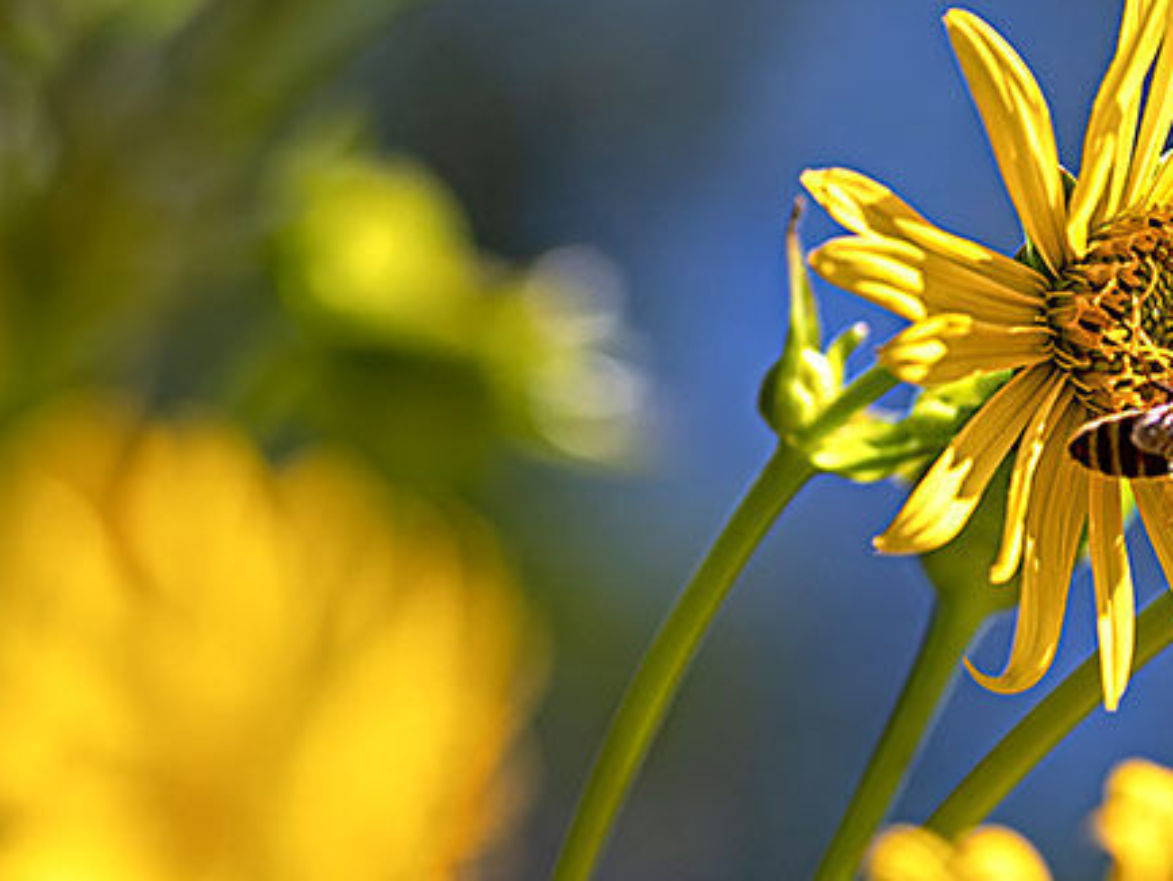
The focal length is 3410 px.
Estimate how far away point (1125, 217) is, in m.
0.247
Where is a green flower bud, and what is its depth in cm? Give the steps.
Position in the image: (828, 382)
Edges: (782, 333), (928, 463)
Apparent span = sqrt((928 - 782)**2 + (463 - 333)**2) = 195 px
Real span ~ 1.4 cm
Distance = focal length * real span / apparent span = 3410 * 1.4 / 195 = 24.5 cm
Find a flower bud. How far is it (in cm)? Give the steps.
Position in the image: (801, 352)
Edges: (795, 433), (798, 204)
Apparent span = sqrt((798 - 795)**2 + (433 - 204)**2) = 229 px
Real span ~ 1.6 cm
Distance = focal length * real span / apparent span = 3410 * 1.6 / 229 = 23.8 cm
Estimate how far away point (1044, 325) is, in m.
0.241
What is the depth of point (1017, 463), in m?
0.242
